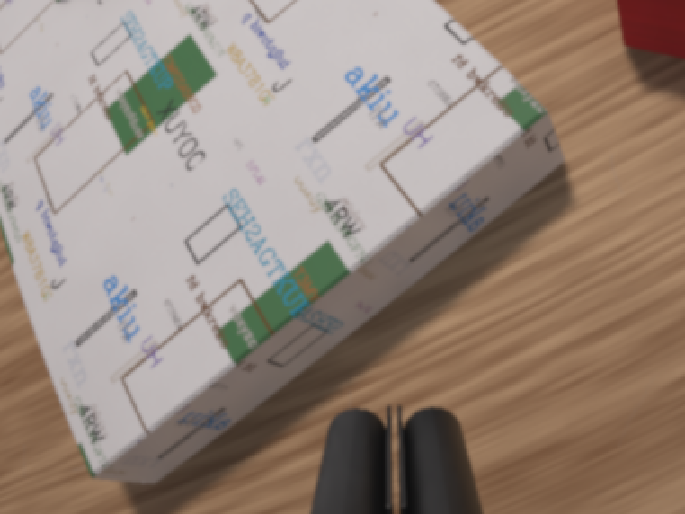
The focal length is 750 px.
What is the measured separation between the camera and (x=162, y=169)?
7.20 inches

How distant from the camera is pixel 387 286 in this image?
0.168 m

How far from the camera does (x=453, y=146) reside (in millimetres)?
152

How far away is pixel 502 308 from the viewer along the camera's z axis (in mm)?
165

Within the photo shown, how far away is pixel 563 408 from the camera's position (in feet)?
0.501

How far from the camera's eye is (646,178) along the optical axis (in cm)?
15.9

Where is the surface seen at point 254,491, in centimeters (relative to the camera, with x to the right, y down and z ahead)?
(-2.2, 5.7, 17.6)

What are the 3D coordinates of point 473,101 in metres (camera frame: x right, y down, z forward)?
(0.028, -0.033, 0.153)

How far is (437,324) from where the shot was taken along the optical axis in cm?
17.0

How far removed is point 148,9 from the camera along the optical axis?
0.205 metres

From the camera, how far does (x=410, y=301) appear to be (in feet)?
0.572
